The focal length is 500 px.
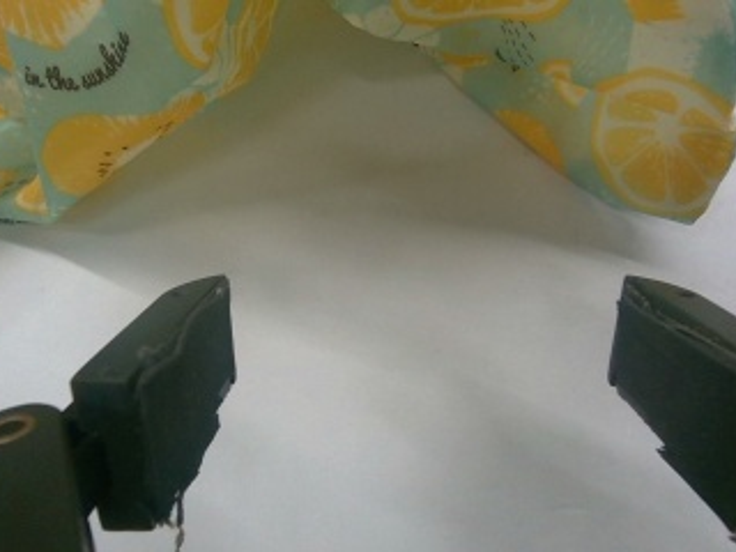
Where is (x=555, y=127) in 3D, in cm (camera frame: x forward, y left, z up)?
(16.3, -6.2, 4.9)

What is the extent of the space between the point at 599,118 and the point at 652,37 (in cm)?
3.0

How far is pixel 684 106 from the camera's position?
0.12 metres

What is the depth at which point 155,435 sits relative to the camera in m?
0.07

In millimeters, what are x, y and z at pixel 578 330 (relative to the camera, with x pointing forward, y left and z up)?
(152, -65, -17)

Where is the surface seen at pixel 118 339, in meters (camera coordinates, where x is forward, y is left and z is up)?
(0.074, 0.037, -0.009)

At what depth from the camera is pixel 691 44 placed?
111 mm

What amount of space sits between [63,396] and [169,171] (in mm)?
88

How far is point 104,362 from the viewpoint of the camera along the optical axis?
67 mm

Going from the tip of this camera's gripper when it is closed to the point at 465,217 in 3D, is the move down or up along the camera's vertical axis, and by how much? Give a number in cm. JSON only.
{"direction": "up", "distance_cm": 2.7}

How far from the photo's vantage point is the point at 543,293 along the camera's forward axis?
0.520 ft

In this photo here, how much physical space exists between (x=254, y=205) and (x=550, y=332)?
11.1cm

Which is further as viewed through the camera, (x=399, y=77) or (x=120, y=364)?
(x=399, y=77)

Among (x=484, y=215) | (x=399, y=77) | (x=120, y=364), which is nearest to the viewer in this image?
(x=120, y=364)

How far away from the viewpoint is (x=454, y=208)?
0.18 metres

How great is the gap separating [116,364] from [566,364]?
0.12 meters

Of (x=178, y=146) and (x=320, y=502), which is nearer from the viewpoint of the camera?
(x=320, y=502)

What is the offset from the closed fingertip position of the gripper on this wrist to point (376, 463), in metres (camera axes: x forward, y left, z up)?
(0.027, 0.009, -0.046)

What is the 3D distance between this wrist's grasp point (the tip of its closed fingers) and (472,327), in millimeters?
49

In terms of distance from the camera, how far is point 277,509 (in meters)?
0.14

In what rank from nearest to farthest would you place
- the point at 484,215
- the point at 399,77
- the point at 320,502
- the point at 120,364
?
1. the point at 120,364
2. the point at 320,502
3. the point at 484,215
4. the point at 399,77

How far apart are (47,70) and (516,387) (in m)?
0.15

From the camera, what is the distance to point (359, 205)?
0.589 feet

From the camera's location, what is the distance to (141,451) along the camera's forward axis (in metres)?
0.07

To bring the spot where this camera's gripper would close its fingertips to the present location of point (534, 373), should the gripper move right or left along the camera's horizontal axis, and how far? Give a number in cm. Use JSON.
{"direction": "right", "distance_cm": 3.8}

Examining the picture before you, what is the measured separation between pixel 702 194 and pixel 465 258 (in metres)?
0.07

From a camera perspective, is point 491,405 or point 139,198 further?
point 139,198
